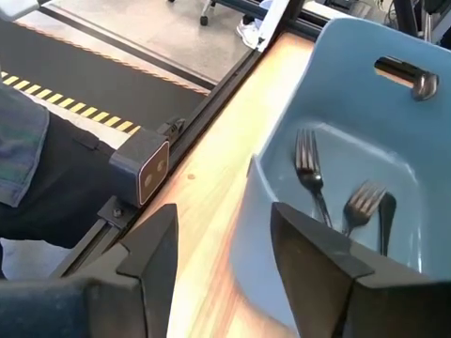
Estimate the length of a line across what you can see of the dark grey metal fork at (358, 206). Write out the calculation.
Physical size ~ 2.4 cm
Edges: (349, 200), (371, 215)
Apparent size = sqrt((371 - 349)**2 + (215 - 200)**2) = 27 px
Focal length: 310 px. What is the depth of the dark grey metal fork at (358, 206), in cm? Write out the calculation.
Distance from the camera = focal length * physical size / apparent size = 310 * 2.4 / 27 = 27.6 cm
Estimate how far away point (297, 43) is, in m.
0.51
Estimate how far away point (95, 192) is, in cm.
56.7
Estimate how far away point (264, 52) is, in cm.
46.8
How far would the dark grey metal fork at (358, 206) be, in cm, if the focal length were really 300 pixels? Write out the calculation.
Distance from the camera = focal length * physical size / apparent size = 300 * 2.4 / 27 = 26.7 cm
